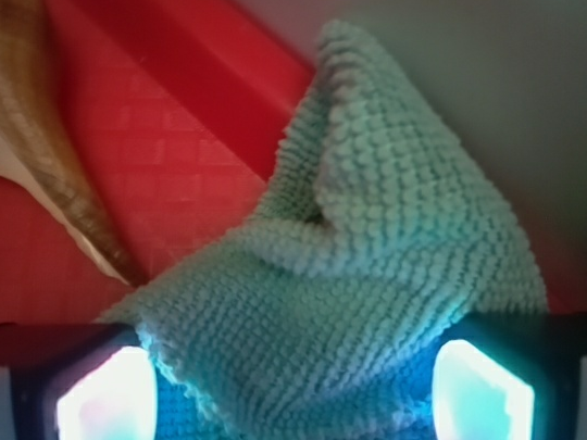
Question: camera to point (211,188) distance pls
(Unit: cm)
Answer: 8.4 centimeters

Question: Camera distance of point (13,222)? (Unit: cm)
Answer: 7.4 centimeters

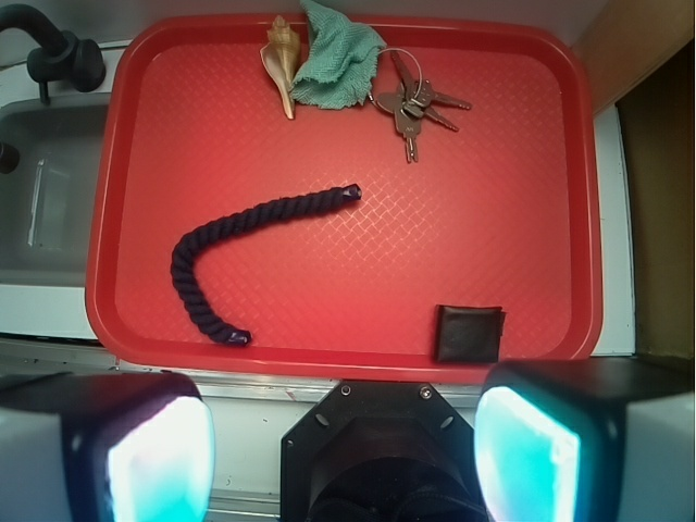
Question: camera to point (299,293) distance pls
(Unit: cm)
Answer: 29.3 centimeters

Question: Camera distance of point (394,156)? (Unit: cm)
Answer: 30.2 centimeters

